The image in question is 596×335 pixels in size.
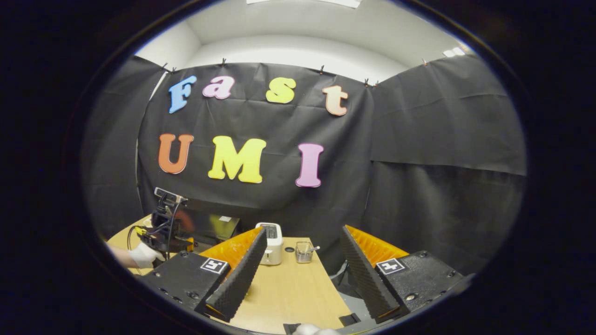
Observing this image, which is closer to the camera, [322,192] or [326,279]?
[326,279]

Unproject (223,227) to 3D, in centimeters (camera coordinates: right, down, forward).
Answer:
(-32.3, 27.3, 53.9)

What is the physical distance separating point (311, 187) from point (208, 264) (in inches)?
35.43

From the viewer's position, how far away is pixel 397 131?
75.1cm

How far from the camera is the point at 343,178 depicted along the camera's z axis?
3.207ft

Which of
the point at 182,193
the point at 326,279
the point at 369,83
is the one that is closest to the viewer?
the point at 326,279

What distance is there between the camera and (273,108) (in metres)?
0.890

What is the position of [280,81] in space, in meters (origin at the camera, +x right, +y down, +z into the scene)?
(-0.137, -0.719, 0.884)

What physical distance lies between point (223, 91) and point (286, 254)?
3.987 ft

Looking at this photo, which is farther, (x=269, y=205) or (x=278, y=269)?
(x=269, y=205)

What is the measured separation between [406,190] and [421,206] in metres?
0.147

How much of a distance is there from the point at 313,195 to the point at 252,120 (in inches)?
26.52

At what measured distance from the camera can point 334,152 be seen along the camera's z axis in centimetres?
94.7

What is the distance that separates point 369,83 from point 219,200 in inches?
61.80

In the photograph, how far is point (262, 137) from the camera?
35.05 inches

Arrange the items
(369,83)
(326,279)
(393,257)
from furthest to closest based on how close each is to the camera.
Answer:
(369,83), (326,279), (393,257)

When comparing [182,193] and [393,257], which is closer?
[393,257]

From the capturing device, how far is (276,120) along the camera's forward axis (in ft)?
2.951

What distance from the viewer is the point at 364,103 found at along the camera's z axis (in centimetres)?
98.9

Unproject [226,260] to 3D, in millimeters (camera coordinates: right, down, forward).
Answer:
(-49, 69, 76)

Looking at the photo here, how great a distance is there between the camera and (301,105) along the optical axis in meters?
0.919

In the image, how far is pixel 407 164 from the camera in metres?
0.682

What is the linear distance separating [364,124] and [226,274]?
1157 millimetres
